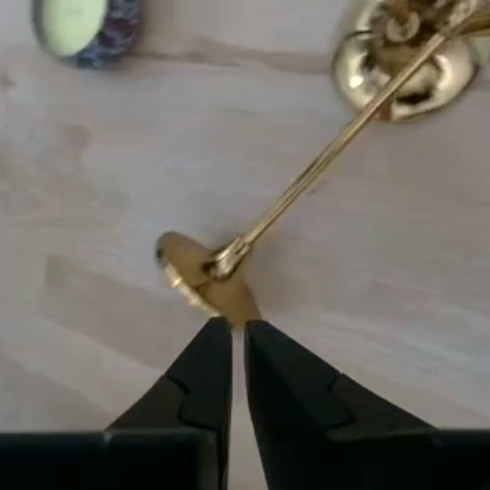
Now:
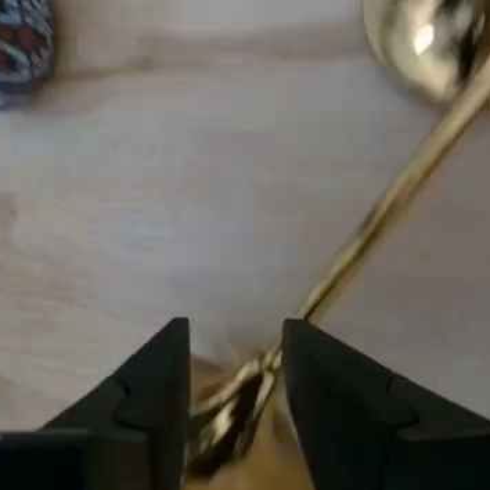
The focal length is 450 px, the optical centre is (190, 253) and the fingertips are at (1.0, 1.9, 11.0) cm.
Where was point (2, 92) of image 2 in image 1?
[100, 58]
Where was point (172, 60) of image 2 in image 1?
[214, 57]
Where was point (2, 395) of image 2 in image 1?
[56, 271]
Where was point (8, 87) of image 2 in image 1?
[105, 56]
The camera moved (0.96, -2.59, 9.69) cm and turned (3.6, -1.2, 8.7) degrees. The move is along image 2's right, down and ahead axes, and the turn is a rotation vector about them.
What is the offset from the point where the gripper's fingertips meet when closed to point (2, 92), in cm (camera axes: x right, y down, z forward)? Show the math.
Same point in image 1: (100, 58)
Lens distortion: small
With the camera's turn undone = (100, 58) rotated by (-3.6, 1.2, -8.7) degrees = (86, 106)
Shift in x = 86 - 2 = 84 px
Pixels from centre = 86 - 190 = -104 px
Depth = (focal length * move right - pixels from centre * move ahead) / shift = (450 * 0.96 - (-104) * 9.69) / 84 = (432 - (-1007.76)) / 84 = 1439.76 / 84 = 17.1 cm
Right of the camera = (x - centre x) * depth / focal length = (2 - 190) * 17.1 / 450 = -7.1 cm
Down from the camera = (y - centre y) * depth / focal length = (92 - 253) * 17.1 / 450 = -6.1 cm
Offset = (right, down, depth) - fingertips = (-7.1, -6.1, 17.1) - (1.0, 1.9, 11.0) = (-8.1, -8.0, 6.1) cm
Between the fingers? no
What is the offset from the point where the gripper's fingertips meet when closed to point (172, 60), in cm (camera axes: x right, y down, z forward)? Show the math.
Same point in image 1: (214, 57)
Lens distortion: small
With the camera's turn undone = (214, 57) rotated by (-3.6, 1.2, -8.7) degrees = (196, 88)
Shift in y = 88 - 60 = 28 px
Pixels from centre = 88 - 253 = -165 px
Depth = (focal length * move down - pixels from centre * move ahead) / shift = (450 * (-2.59) - (-165) * 9.69) / 28 = (-1165.5 - (-1598.85)) / 28 = 433.35 / 28 = 15.5 cm
Right of the camera = (x - centre x) * depth / focal length = (172 - 190) * 15.5 / 450 = -0.6 cm
Down from the camera = (y - centre y) * depth / focal length = (60 - 253) * 15.5 / 450 = -6.6 cm
Offset = (right, down, depth) - fingertips = (-0.6, -6.6, 15.5) - (1.0, 1.9, 11.0) = (-1.6, -8.5, 4.5) cm
Between the fingers? no
